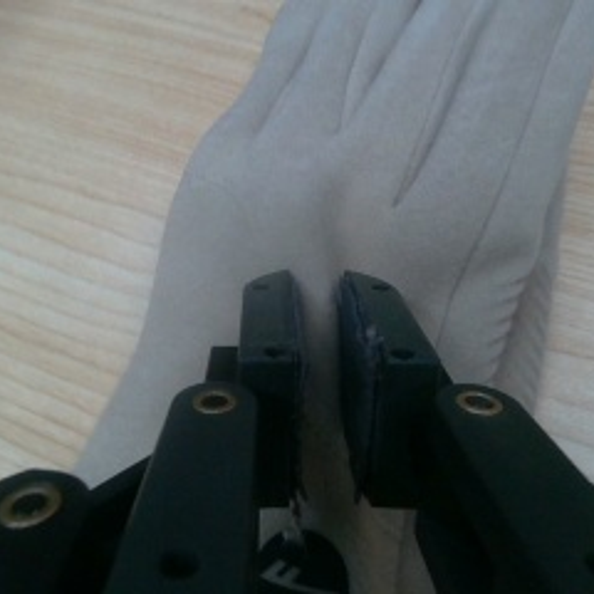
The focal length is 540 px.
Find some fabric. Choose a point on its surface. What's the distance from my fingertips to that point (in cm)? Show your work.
Where the fingertips would meet: at (304, 327), depth ≈ 11.2 cm
Fabric: at (377, 167), depth ≈ 13.2 cm
Forward = object depth − fingertip depth = 13.2 − 11.2 = 2.0 cm
Right of the fingertips ≈ 2.0 cm
Down from the fingertips ≈ -3.8 cm
Total distance = √(forward² + right² + down²) = √(2.0² + 2.0² + (-3.8)²) = 4.7 cm
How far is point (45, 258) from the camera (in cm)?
16.0
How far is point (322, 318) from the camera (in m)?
0.11
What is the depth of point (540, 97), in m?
0.13
